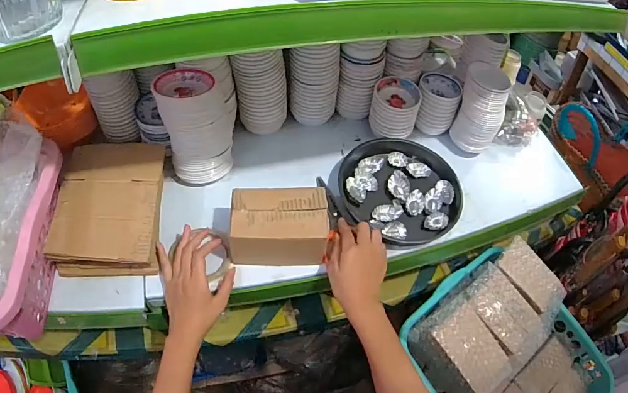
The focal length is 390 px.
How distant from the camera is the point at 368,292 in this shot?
50.0 cm

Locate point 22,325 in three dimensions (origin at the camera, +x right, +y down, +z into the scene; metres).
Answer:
(-0.373, 0.198, 0.390)

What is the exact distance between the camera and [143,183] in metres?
0.524

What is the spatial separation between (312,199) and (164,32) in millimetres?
301

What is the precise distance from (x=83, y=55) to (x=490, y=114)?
2.171 ft

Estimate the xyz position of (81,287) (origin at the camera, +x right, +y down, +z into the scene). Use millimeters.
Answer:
(-328, 148, 479)

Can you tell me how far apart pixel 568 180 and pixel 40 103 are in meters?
1.099

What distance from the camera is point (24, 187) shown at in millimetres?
425

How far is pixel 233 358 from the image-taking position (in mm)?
818

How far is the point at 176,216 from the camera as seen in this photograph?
0.590m

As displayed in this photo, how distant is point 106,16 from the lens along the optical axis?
0.975 ft

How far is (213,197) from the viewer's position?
2.023 feet

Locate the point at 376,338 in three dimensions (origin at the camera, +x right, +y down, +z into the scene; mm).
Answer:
(85, 185, 473)

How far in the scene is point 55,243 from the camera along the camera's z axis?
0.445 m

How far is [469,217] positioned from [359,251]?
23.7 cm

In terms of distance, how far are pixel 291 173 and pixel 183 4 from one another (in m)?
0.387

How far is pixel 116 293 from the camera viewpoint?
0.492m

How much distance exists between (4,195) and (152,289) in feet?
0.853
